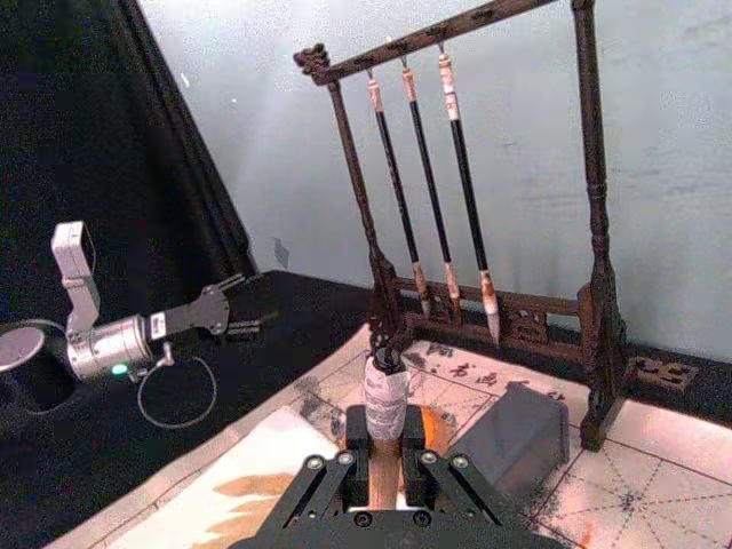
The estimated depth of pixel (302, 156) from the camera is 780 millimeters.
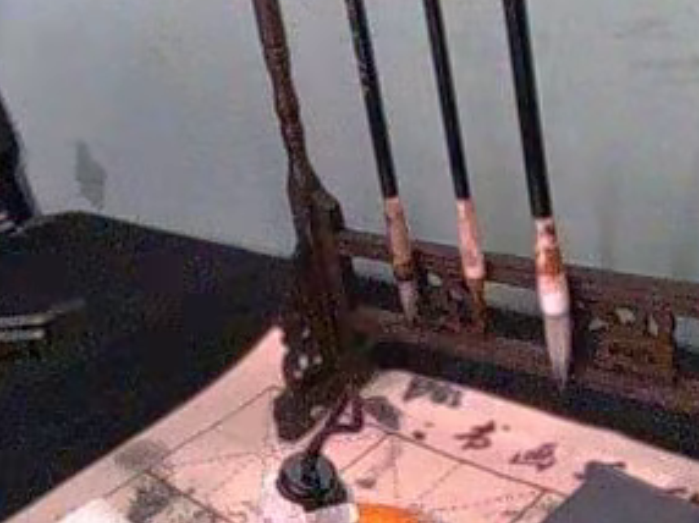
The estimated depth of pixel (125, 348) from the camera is 705 millimeters.
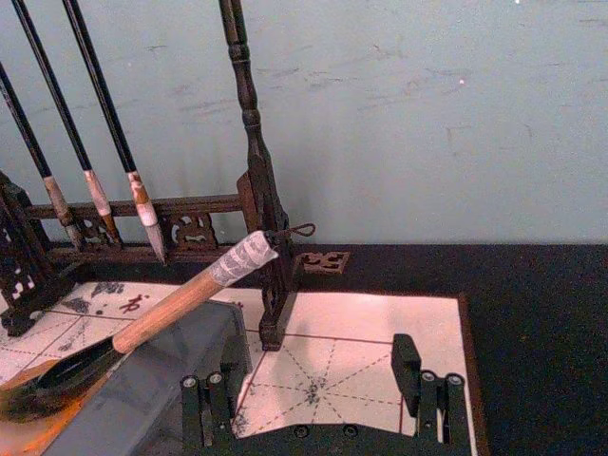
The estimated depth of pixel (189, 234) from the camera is 313 millimeters.
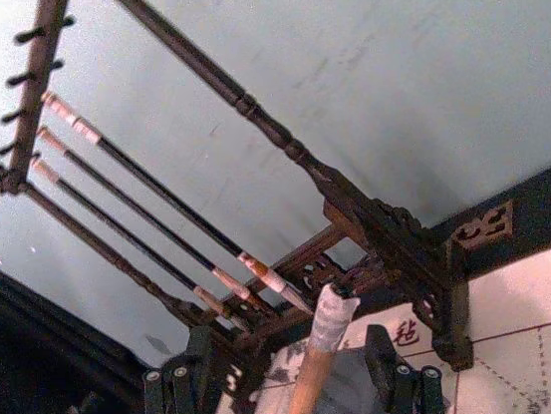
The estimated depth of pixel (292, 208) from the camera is 442 millimeters.
